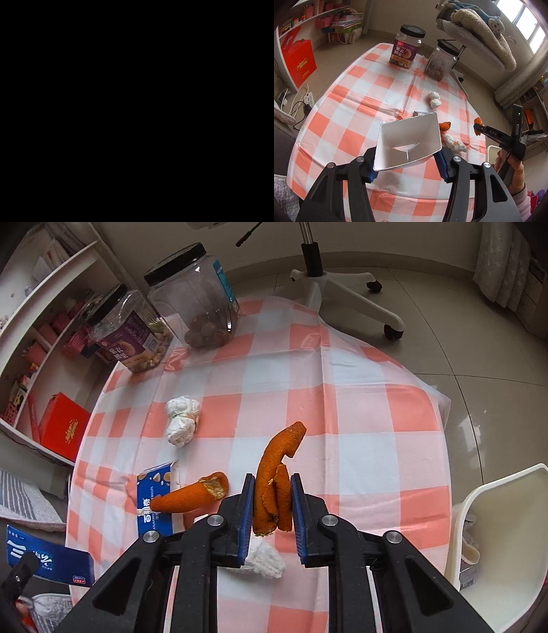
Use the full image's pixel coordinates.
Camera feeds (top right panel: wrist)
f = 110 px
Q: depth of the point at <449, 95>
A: The point at <449, 95> sits about 409 millimeters away.
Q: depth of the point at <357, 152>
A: The point at <357, 152> sits about 214 millimeters away.
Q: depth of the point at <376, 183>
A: The point at <376, 183> sits about 190 millimeters away.
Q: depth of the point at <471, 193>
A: The point at <471, 193> sits about 229 millimeters away.
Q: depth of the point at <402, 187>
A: The point at <402, 187> sits about 203 millimeters away.
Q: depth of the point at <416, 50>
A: The point at <416, 50> sits about 336 millimeters away.
